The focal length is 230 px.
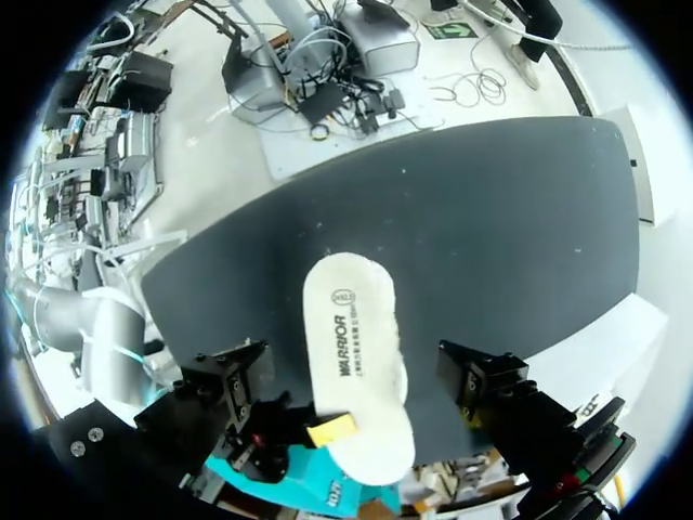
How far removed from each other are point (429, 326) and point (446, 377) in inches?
8.73

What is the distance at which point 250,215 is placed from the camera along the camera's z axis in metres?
0.297

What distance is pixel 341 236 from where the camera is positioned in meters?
0.286

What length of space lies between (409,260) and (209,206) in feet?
3.997

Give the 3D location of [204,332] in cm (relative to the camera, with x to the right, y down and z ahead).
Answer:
(-29.4, 13.1, 37.4)

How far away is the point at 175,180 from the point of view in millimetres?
1063

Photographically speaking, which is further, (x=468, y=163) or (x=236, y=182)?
(x=236, y=182)

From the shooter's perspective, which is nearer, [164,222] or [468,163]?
[468,163]

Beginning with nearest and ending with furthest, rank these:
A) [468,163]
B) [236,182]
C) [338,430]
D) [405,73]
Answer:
[338,430] < [468,163] < [405,73] < [236,182]

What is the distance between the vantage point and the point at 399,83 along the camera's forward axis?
2.512 feet

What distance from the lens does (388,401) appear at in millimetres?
158

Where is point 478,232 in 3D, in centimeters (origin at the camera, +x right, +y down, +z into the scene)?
(16.0, -4.3, 25.7)

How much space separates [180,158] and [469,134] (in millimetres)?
1552

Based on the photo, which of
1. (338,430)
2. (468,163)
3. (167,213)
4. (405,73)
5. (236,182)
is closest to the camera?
(338,430)

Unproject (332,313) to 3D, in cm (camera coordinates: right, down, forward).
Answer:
(-1.4, 3.4, 16.3)

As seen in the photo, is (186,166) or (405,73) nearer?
(405,73)

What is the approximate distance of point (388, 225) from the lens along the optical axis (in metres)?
0.274

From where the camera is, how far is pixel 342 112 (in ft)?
2.635

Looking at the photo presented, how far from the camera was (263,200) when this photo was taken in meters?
0.290

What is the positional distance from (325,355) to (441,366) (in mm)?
96

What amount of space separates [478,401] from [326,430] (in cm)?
14.2

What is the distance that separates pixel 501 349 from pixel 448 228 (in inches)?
8.52

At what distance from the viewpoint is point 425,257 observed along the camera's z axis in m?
0.276
